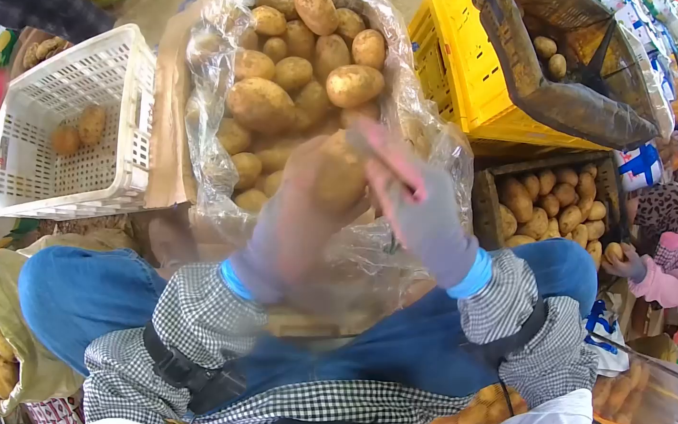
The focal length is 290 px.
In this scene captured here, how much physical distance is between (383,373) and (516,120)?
21.00 inches

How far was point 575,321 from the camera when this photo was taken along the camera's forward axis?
0.222 m

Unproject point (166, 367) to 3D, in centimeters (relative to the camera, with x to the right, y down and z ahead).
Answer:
(-15.1, 14.2, 20.3)

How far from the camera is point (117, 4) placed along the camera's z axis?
656 millimetres

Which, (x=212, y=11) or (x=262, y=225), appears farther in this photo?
(x=212, y=11)

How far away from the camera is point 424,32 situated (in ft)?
2.171

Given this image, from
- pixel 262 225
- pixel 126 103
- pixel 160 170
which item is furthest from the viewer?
pixel 160 170

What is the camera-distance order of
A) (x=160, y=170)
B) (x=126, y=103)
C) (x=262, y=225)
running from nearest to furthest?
(x=262, y=225) → (x=126, y=103) → (x=160, y=170)

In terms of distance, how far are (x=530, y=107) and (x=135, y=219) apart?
904mm

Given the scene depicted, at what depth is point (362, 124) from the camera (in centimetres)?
26.0

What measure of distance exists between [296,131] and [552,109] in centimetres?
46.4

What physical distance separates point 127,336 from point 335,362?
311mm

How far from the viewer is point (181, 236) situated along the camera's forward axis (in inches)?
22.90

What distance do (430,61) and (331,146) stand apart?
571mm

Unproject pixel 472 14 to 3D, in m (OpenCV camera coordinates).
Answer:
(0.289, -0.408, 0.465)

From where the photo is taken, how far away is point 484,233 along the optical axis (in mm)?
536

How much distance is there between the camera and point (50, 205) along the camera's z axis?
35.4 cm

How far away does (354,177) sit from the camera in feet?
0.908

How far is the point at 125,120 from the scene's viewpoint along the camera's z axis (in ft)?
1.249

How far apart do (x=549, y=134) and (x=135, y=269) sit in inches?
32.30

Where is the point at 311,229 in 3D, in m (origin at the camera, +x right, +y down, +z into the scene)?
(-0.024, 0.016, 0.260)

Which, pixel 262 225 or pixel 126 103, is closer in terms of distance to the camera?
pixel 262 225
